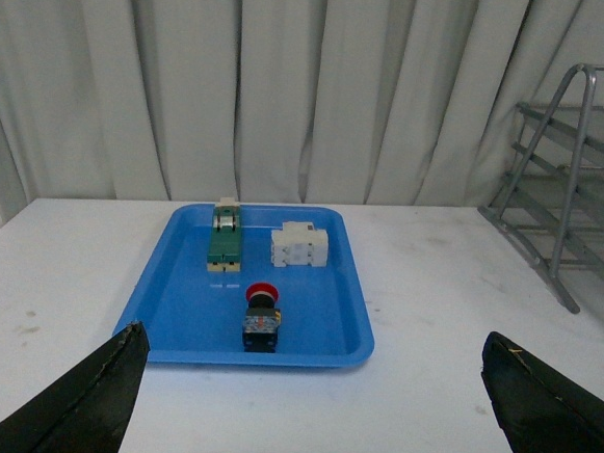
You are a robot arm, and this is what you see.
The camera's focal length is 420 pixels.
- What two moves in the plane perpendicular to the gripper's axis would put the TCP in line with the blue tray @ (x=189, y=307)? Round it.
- left by 11 centimetres / down by 25 centimetres
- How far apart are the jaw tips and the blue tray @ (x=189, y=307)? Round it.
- 42 centimetres
